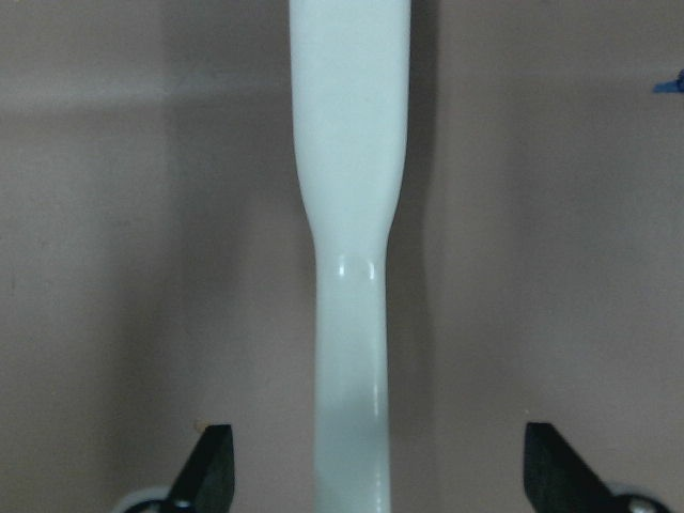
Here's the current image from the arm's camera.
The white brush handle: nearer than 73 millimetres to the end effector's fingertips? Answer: No.
